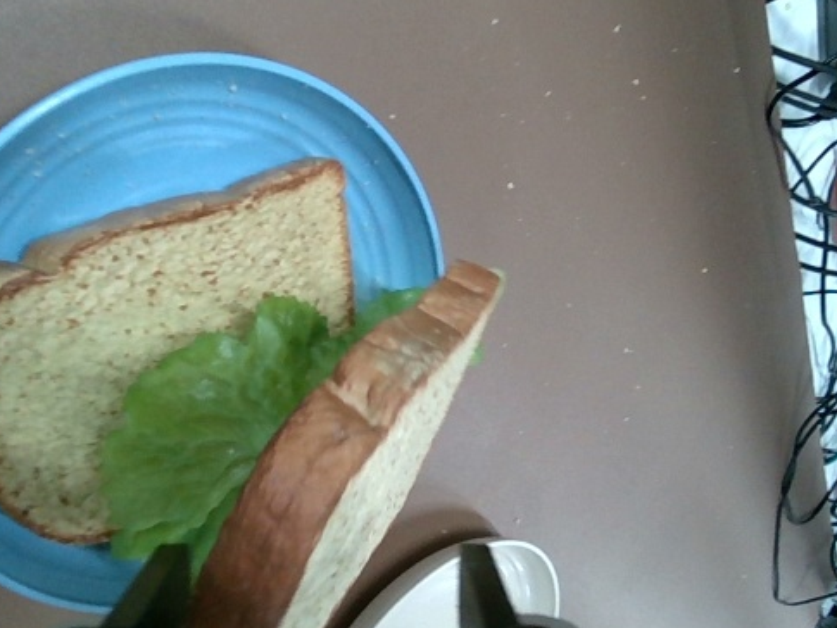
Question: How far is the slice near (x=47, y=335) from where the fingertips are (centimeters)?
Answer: 10.6cm

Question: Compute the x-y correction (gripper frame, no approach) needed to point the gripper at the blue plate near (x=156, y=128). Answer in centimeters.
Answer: left 5.8cm and up 11.9cm

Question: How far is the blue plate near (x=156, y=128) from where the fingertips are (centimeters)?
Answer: 14.6cm

